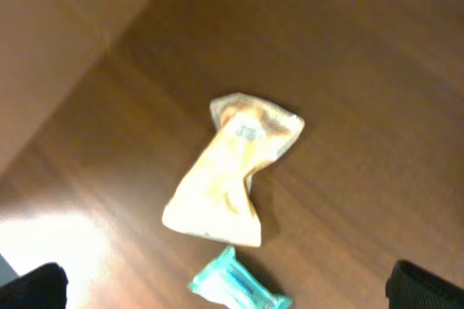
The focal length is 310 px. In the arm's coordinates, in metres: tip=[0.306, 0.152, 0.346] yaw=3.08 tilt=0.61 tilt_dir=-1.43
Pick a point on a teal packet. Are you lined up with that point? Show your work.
Teal packet: at (223, 283)
Where the gripper would land if lowered vertically: (271, 230)
Error right in the picture: about -0.063 m
Error up in the picture: about -0.069 m
Picture right, in the arm's axes = (cos(yaw), sin(yaw)) = (cos(3.08), sin(3.08)) = (-0.998, 0.062)
Picture up, in the arm's axes = (-sin(yaw), cos(yaw)) = (-0.062, -0.998)
Move = error right * picture right + error up * picture up = -0.063 * (-0.998, 0.062) + (-0.069) * (-0.062, -0.998) = (0.067, 0.065) m
Goal = tip + move = (0.306, 0.152) + (0.067, 0.065) = (0.373, 0.217) m
Length of the move = sqrt(0.067^2 + 0.065^2) = 0.093 m
Lined up (within 0.02 m)? 0.093 >= 0.02, so no
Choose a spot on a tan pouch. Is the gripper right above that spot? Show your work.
Tan pouch: at (209, 211)
Where the gripper would land if lowered vertically: (271, 230)
Error right in the picture: about -0.086 m
Error up in the picture: about 0.026 m
Picture right, in the arm's axes = (cos(yaw), sin(yaw)) = (cos(3.08), sin(3.08)) = (-0.998, 0.062)
Picture up, in the arm's axes = (-sin(yaw), cos(yaw)) = (-0.062, -0.998)
Move = error right * picture right + error up * picture up = -0.086 * (-0.998, 0.062) + 0.026 * (-0.062, -0.998) = (0.084, -0.031) m
Goal = tip + move = (0.306, 0.152) + (0.084, -0.031) = (0.390, 0.121) m
Length of the move = sqrt(0.084^2 + (-0.031)^2) = 0.090 m
Lined up (within 0.02 m)? 0.090 >= 0.02, so no
